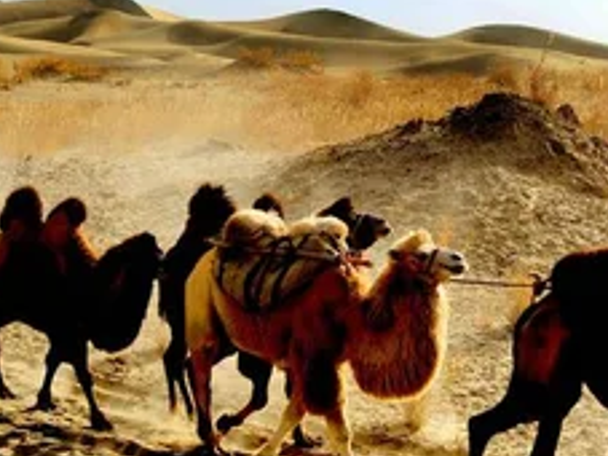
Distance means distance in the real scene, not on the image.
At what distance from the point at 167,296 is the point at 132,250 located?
548mm

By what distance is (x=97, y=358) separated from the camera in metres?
12.4

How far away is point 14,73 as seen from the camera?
5336 cm

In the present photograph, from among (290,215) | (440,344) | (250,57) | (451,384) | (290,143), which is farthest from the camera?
(250,57)

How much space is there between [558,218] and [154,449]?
9.63 meters

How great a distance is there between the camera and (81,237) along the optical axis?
1015 cm

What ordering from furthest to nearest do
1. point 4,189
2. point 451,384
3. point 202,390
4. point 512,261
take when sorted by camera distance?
point 4,189
point 512,261
point 451,384
point 202,390

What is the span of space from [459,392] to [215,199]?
311 centimetres

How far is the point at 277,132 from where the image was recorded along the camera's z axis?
28.8 meters

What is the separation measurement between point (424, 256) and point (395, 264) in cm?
24

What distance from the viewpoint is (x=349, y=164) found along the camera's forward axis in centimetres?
1976

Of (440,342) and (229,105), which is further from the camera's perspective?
(229,105)

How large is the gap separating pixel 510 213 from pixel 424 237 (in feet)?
31.9

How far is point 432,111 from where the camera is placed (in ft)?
117

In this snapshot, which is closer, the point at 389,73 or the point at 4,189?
the point at 4,189

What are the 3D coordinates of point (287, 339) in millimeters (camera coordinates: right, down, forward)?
(-111, 766, 8132)

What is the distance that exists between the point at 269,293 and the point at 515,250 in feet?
27.3

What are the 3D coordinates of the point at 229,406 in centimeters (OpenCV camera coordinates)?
(-70, 166, 1101)

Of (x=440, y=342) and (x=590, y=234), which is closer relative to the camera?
(x=440, y=342)

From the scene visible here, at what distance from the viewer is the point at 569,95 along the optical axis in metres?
49.8

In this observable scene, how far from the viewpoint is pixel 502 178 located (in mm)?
18216

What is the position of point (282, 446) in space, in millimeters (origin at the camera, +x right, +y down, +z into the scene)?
(-167, 1699, 9226)

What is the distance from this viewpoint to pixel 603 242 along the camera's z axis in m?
16.5
